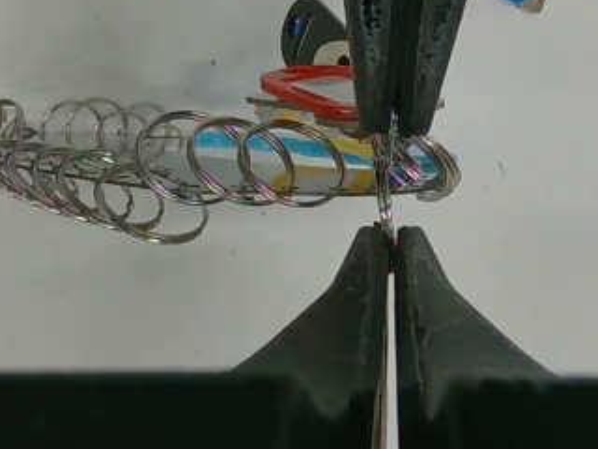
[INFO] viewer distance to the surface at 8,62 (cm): 27
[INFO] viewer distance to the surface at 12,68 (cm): 27
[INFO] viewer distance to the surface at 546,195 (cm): 40
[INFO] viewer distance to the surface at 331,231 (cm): 34
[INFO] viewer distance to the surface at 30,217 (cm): 29
